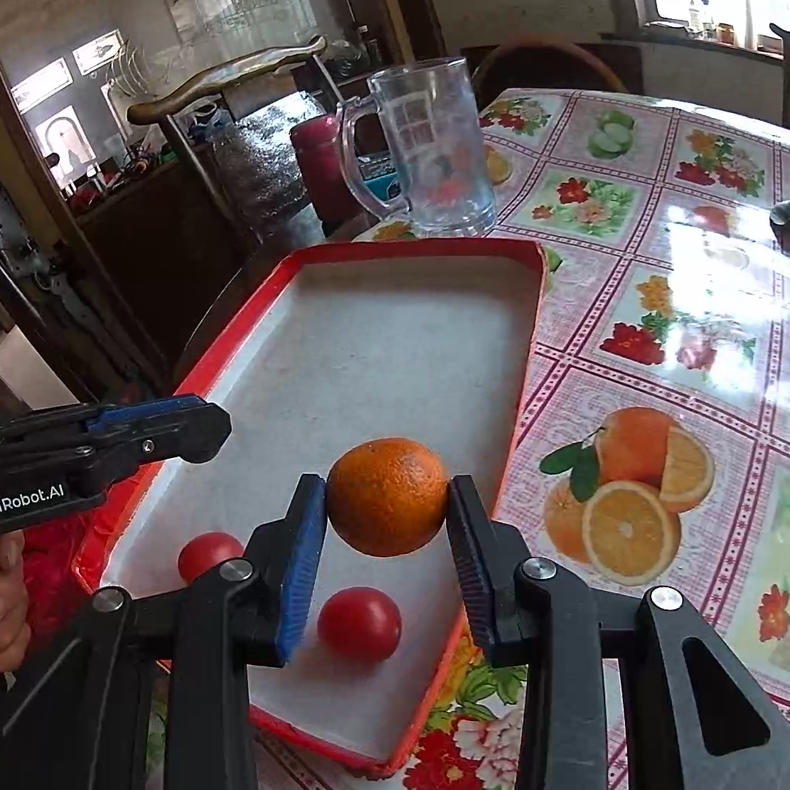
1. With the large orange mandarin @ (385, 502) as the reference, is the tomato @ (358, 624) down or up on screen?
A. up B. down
B
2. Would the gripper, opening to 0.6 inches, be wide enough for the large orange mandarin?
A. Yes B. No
B
